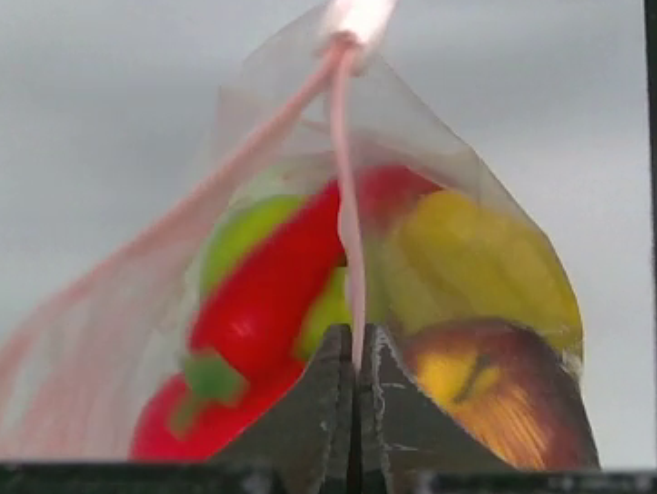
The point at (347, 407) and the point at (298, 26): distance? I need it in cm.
The straight-line distance between the point at (347, 407) and the point at (298, 26) is 37.2cm.

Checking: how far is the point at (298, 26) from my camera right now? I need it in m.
The point at (298, 26) lies at roughly 0.435m from the camera.

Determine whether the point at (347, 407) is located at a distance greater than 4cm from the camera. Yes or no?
Yes.

